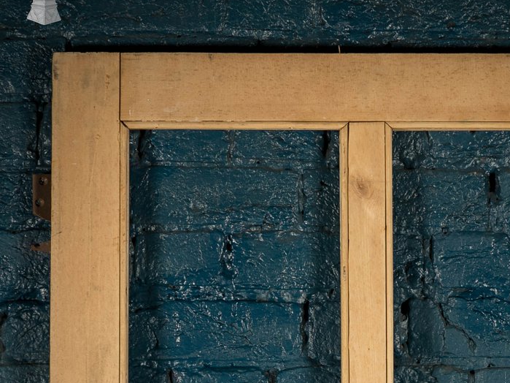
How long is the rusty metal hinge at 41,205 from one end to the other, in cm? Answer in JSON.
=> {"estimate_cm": 9.0}
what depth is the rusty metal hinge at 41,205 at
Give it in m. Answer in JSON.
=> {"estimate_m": 1.259}
